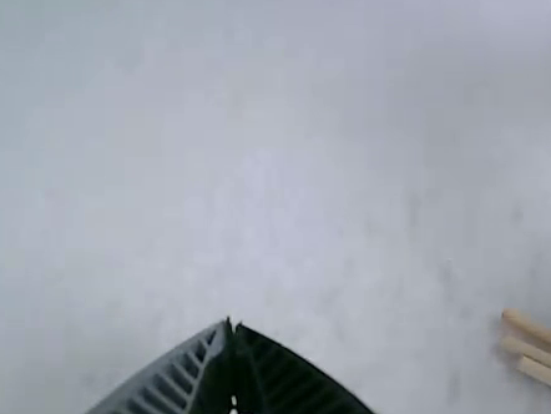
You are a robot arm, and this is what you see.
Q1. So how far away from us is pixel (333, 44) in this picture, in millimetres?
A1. Its depth is about 328 mm.

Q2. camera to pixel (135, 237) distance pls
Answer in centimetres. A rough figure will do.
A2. Pixel (135, 237) sits about 26 cm away.

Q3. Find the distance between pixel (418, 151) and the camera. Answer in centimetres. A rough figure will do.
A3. I'd estimate 27 cm.

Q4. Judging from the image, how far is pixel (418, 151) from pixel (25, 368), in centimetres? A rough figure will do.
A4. 20 cm

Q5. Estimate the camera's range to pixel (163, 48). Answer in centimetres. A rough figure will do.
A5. About 35 cm.

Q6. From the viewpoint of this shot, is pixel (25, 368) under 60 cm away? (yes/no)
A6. Yes

